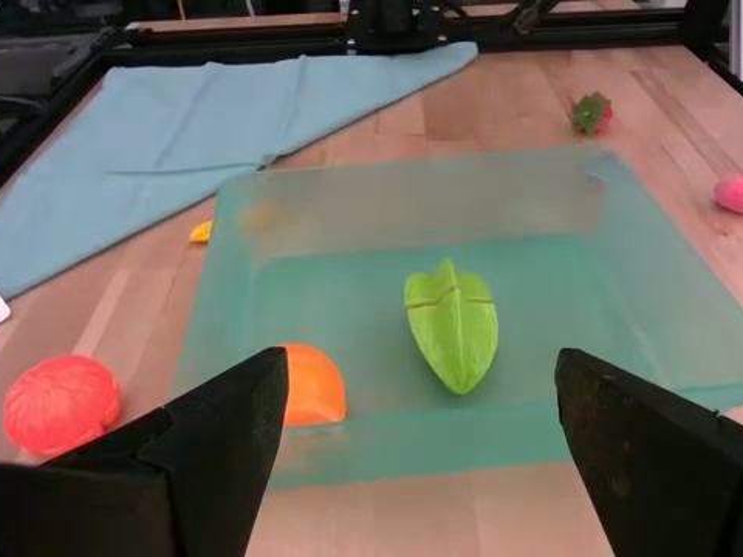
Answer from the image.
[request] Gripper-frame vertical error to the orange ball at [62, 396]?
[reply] 8.0 cm down
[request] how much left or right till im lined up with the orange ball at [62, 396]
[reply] 16.5 cm to the left
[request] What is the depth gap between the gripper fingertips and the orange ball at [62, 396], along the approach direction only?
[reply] 11.2 cm
